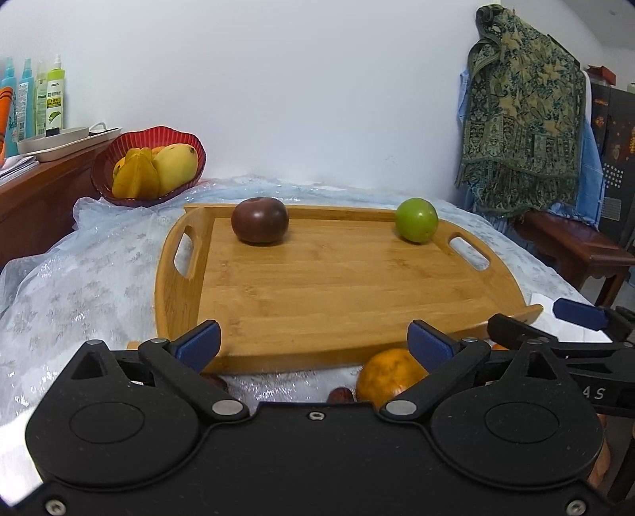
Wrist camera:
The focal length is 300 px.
**Question:** Need to know if the surface at [103, 235] is further from the camera than the surface at [121, 325]. Yes or no?
**Answer:** yes

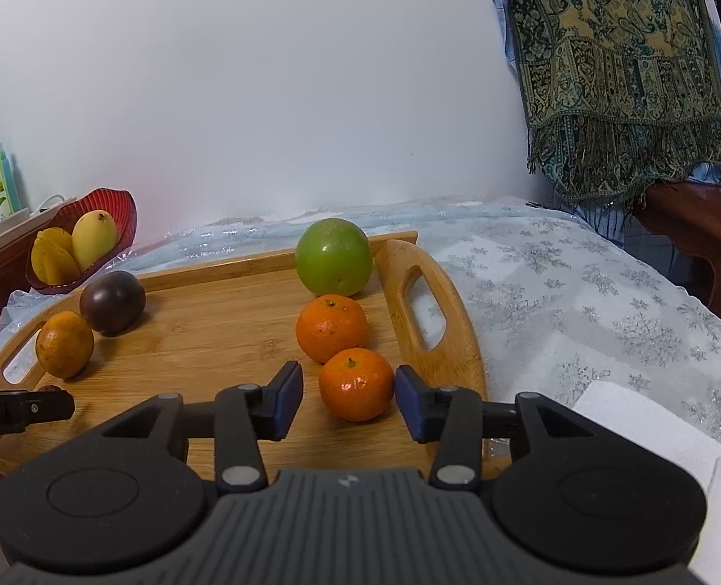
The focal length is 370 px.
**Question:** Need to know if the surface at [64, 411] is further from the camera than the surface at [265, 123]. Yes or no?
**Answer:** no

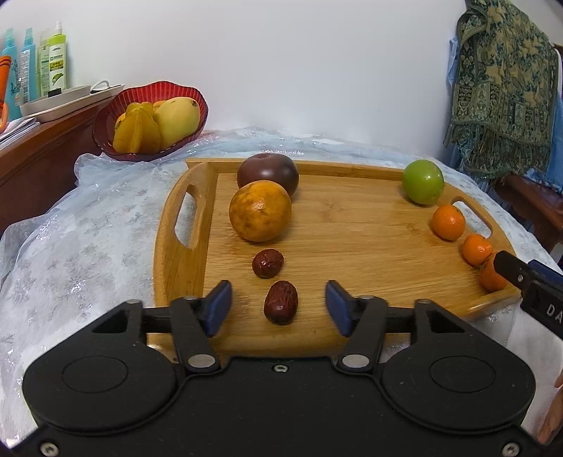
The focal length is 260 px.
**Question:** Need to know if the surface at [284, 258] is further from the camera than the surface at [95, 140]. Yes or no?
**Answer:** no

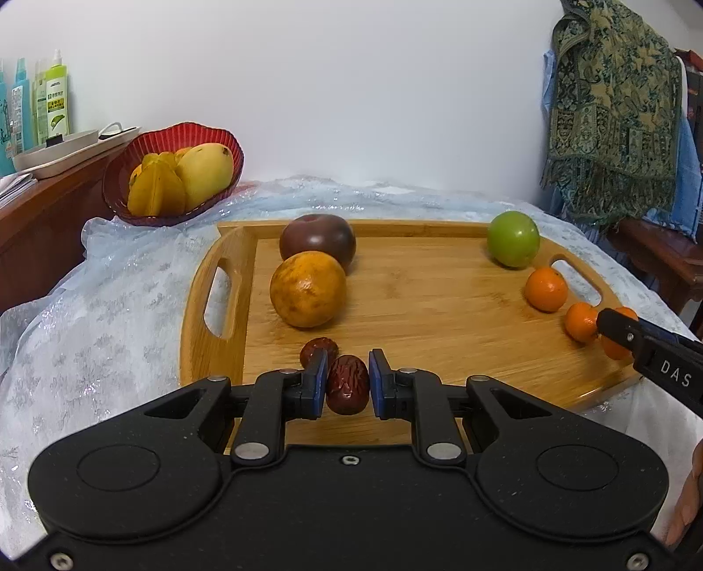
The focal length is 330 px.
**Question:** Need to know if the surface at [160, 65] is further from the camera than the surface at [612, 188]. Yes or no?
**Answer:** no

